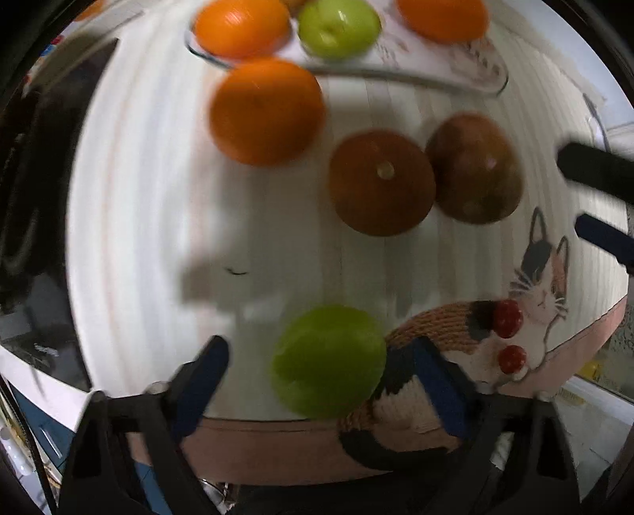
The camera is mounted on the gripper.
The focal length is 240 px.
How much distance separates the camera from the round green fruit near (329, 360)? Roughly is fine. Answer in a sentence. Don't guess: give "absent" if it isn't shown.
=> The round green fruit near (329, 360) lies at roughly 10cm from the camera.
